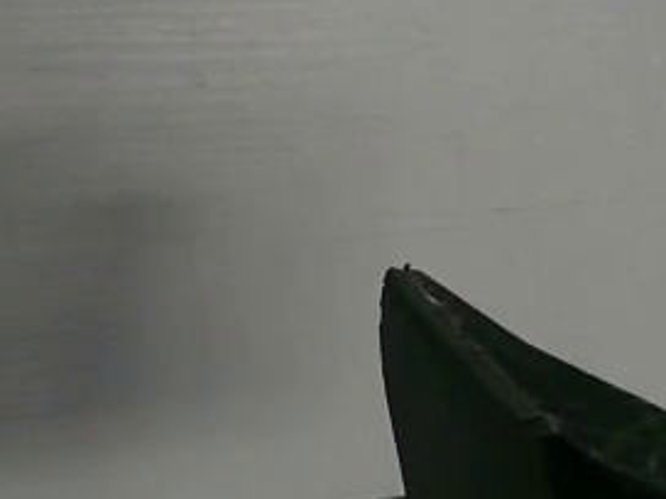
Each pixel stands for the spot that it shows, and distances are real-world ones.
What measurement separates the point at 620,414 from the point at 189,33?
143 mm

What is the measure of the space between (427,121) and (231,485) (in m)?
0.116

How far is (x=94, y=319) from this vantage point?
0.235 metres

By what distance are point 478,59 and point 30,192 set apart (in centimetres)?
11.1

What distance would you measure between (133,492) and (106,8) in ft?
0.445

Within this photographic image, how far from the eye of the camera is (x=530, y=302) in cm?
27.7

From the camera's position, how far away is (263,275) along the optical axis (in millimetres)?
245

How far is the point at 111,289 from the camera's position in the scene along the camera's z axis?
0.233 meters

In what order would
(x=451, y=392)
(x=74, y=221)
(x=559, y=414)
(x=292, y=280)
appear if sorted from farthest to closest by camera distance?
(x=292, y=280)
(x=74, y=221)
(x=451, y=392)
(x=559, y=414)

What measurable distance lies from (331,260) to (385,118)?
0.039 m

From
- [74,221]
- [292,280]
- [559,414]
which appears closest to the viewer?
[559,414]

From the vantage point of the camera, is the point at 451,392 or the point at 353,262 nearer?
the point at 451,392

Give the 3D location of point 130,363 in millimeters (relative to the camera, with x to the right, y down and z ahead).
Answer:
(-52, 29, 245)

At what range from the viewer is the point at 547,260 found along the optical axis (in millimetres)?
272

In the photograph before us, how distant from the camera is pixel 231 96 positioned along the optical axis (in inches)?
8.65

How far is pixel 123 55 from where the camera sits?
20.7 cm

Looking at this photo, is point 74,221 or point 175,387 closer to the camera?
point 74,221

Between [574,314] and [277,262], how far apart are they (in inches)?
3.57

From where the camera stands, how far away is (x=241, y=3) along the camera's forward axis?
21.0 cm

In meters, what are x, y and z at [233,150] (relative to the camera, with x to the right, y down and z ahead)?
(-0.024, -0.023, 0.226)

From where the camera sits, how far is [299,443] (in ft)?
0.904

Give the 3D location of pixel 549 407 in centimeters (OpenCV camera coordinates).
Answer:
(2.0, 1.5, 9.5)
